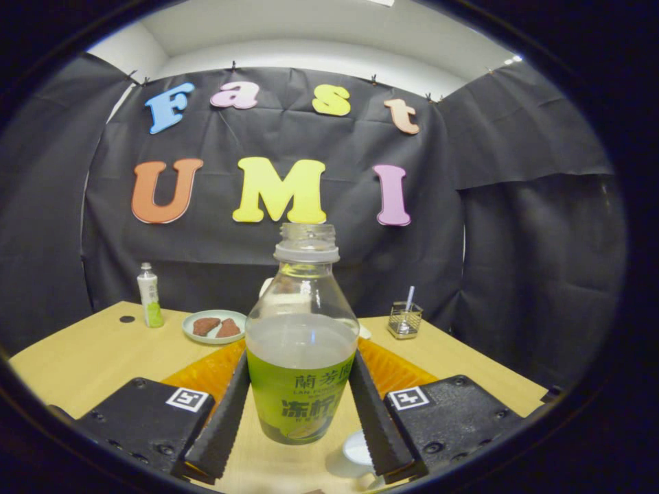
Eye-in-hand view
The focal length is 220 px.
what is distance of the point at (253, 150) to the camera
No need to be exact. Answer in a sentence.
The point at (253, 150) appears at a camera distance of 76 cm.
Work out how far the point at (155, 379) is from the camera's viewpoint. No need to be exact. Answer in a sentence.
Relative to the camera, the point at (155, 379) sits at a depth of 24 cm.
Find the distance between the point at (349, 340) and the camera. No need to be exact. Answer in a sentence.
In camera coordinates, the point at (349, 340) has a depth of 10 cm.
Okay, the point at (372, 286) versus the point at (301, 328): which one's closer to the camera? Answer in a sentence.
The nearer to the camera, of the point at (372, 286) and the point at (301, 328), is the point at (301, 328).
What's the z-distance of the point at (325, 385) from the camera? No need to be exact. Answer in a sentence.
The point at (325, 385) is at a depth of 9 cm.
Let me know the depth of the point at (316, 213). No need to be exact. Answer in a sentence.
Relative to the camera, the point at (316, 213) sits at a depth of 81 cm.
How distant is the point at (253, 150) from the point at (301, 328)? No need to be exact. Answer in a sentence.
distance from the point at (301, 328) to the point at (253, 150) is roughly 87 cm
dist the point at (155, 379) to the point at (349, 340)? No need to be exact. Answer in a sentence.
From the point at (155, 379) to the point at (349, 340) it is 42 cm.
